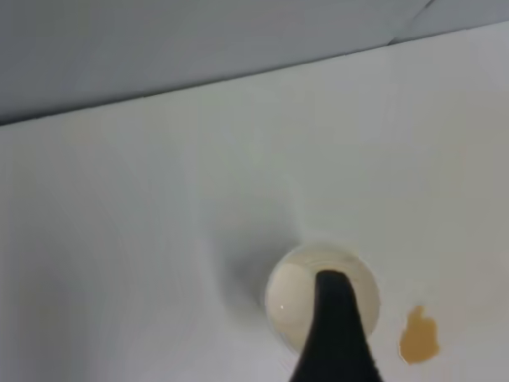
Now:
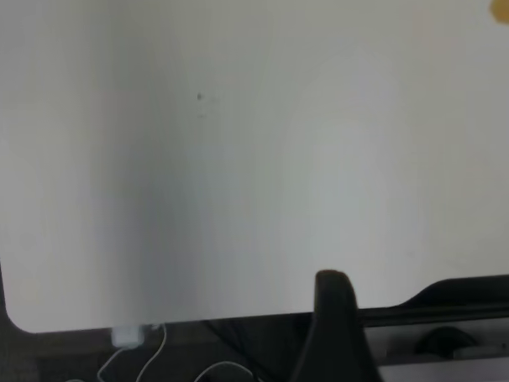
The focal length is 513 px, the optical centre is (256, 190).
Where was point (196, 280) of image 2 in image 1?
out of view
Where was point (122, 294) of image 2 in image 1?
out of view
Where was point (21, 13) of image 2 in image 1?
out of view
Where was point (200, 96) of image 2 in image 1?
out of view
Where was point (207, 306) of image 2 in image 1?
out of view
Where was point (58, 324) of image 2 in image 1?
out of view
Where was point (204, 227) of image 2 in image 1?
out of view
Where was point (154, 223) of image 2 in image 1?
out of view
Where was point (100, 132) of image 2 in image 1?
out of view
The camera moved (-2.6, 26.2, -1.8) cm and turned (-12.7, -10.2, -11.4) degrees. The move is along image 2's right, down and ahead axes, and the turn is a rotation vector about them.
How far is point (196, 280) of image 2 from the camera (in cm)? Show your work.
Match in image 1: out of view, so can't triangulate
Estimated depth ≈ 52.9 cm
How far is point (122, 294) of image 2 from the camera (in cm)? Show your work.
Match in image 1: out of view, so can't triangulate
Estimated depth ≈ 53.0 cm
